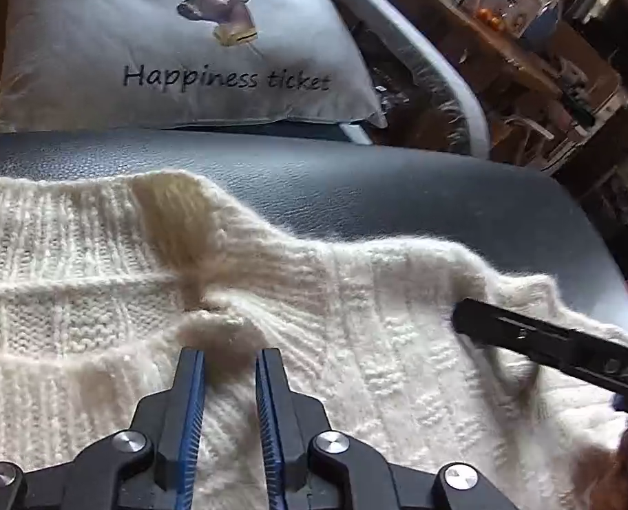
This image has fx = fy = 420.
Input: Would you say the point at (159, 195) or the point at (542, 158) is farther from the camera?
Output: point at (542, 158)
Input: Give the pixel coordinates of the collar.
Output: (46, 250)
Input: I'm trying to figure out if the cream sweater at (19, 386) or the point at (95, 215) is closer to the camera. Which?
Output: cream sweater at (19, 386)
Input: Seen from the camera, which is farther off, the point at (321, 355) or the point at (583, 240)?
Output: point at (583, 240)
